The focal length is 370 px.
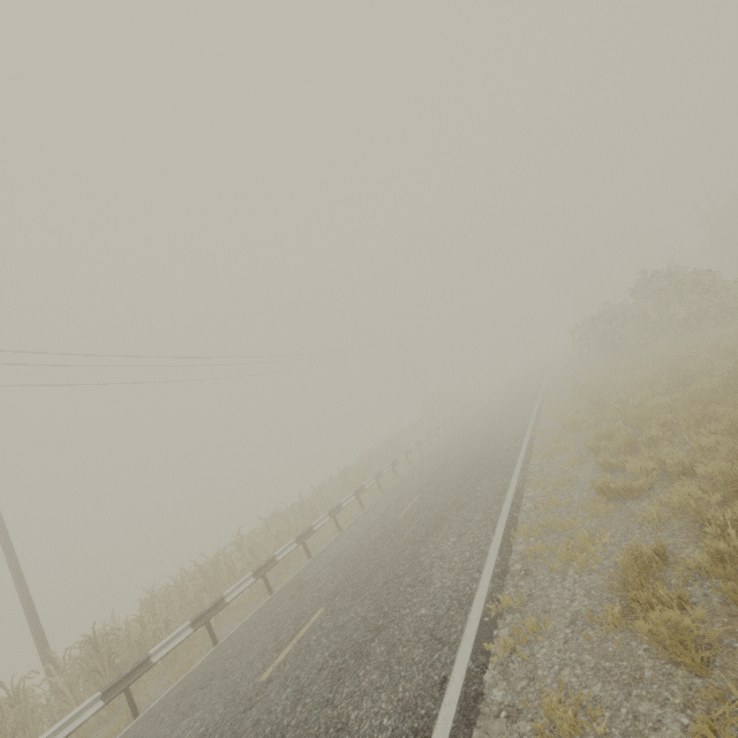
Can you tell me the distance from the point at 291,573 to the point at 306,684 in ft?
26.0

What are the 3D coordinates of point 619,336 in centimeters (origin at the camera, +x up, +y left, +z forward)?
(174, -1325, 1950)

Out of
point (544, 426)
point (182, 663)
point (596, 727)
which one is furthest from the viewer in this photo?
point (544, 426)

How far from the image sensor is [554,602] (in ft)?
15.4

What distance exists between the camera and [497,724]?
3475mm

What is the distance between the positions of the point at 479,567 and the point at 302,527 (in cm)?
1325

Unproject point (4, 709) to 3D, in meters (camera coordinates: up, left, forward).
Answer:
(-6.95, 7.45, 7.53)

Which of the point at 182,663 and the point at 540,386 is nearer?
the point at 182,663

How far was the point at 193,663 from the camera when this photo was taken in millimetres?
8656

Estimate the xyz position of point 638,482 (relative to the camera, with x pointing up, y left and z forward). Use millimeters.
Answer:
(-1856, -4401, 6031)

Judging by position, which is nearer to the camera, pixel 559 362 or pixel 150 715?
pixel 150 715

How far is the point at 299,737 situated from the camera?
14.1 ft

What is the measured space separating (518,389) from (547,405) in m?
14.2

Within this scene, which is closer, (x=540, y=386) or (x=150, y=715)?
(x=150, y=715)

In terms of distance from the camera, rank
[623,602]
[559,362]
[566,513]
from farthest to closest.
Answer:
[559,362] → [566,513] → [623,602]

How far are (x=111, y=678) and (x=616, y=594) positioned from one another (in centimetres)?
1164

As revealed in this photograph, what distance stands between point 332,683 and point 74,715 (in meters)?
5.62

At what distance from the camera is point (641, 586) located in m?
3.92

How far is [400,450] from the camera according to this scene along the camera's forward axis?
90.9ft

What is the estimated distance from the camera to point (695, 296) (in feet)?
49.7

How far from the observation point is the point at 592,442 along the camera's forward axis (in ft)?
29.0
